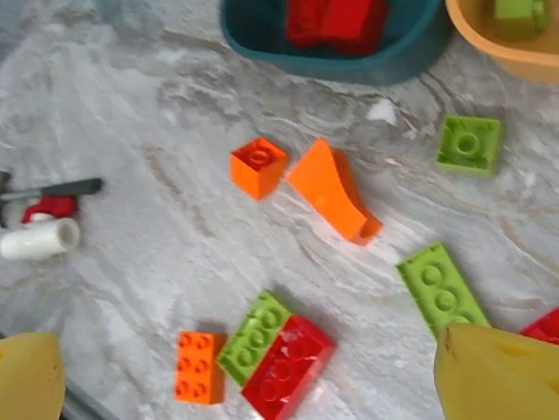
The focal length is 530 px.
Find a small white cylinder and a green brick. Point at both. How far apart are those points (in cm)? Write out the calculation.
Small white cylinder: pixel (42, 240), depth ≈ 48.8 cm
Green brick: pixel (445, 300), depth ≈ 30.6 cm
Gap in the image plane ≈ 30.6 cm
Depth gap = 48.8 - 30.6 = 18.2 cm
Total distance = sqrt(gap in the image plane^2 + depth gap^2) = sqrt(30.6^2 + 18.2^2) = 35.6 cm
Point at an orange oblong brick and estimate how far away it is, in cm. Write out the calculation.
Position in the image: (323, 179)
Edge pixels: (304, 156), (378, 230)
Apparent size = sqrt((378 - 304)^2 + (230 - 156)^2) = 105 px
Actual size ≈ 6.9 cm
Depth = focal length * actual size / apparent size = 530 * 6.9 / 105 = 34.8 cm
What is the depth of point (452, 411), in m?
0.088
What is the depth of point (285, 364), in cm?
33.7
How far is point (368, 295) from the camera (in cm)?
34.1
